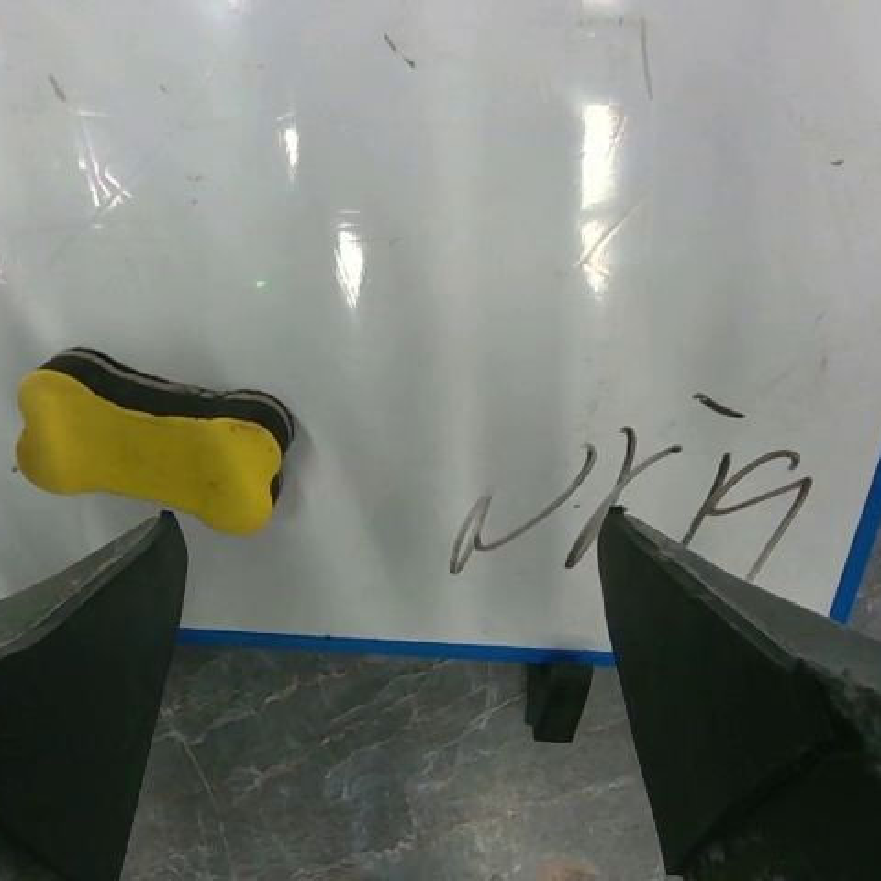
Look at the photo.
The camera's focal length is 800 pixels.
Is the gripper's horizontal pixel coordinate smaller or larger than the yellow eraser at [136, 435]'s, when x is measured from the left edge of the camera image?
Larger
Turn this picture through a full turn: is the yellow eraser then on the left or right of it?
Left
